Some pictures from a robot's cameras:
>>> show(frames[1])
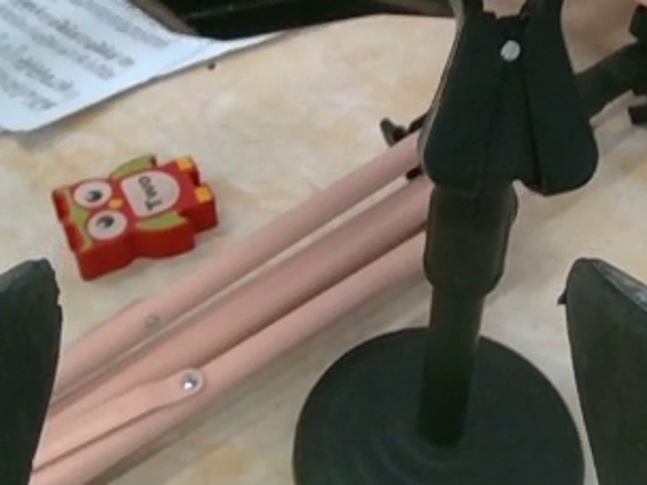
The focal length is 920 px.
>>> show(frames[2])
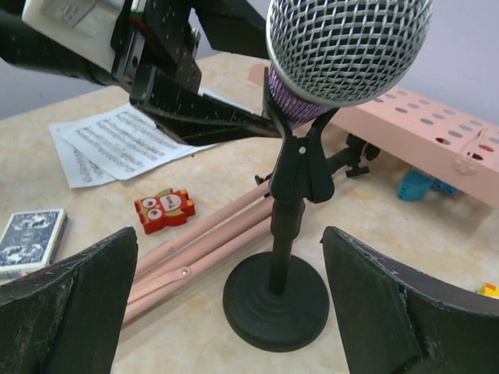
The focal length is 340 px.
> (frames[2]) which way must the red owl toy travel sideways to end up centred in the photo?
right
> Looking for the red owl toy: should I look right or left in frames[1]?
left
